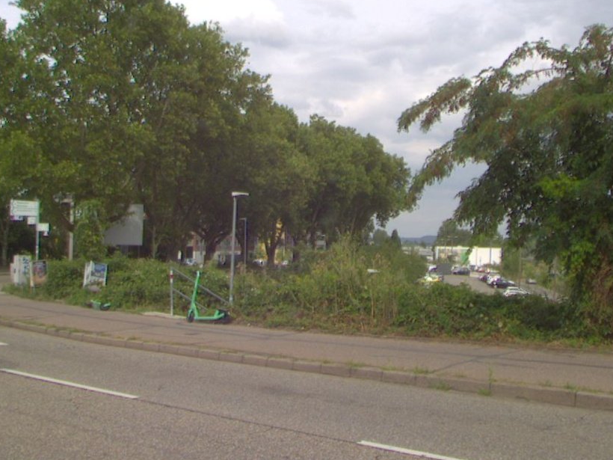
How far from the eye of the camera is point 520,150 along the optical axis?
13.0m

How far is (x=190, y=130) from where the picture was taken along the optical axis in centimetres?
4776

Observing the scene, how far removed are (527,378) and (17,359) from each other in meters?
7.28

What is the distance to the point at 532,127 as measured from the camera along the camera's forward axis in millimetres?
11154

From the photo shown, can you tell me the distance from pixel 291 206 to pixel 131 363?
184 ft

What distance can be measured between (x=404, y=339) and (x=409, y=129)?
13.1ft

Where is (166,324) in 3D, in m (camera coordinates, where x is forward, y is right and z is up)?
(16.07, -3.11, -2.01)

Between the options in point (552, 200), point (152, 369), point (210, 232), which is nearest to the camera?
point (152, 369)

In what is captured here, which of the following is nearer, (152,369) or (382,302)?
(152,369)

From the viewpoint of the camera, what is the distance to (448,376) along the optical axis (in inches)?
372

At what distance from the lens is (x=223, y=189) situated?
183 ft

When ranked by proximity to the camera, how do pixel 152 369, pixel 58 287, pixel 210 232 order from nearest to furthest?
1. pixel 152 369
2. pixel 58 287
3. pixel 210 232

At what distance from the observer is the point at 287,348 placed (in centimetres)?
1211

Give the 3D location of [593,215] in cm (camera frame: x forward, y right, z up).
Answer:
(1205, 458, 21)

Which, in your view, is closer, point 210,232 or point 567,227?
point 567,227

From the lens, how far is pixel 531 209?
13098 millimetres

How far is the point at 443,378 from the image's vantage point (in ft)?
30.7

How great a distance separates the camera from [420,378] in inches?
376

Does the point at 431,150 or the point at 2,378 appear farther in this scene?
the point at 431,150

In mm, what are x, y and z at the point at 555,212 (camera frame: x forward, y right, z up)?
(12700, 4218, 292)

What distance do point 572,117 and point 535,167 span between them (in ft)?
8.00

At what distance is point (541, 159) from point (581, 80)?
5.41ft

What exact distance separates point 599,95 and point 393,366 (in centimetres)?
586
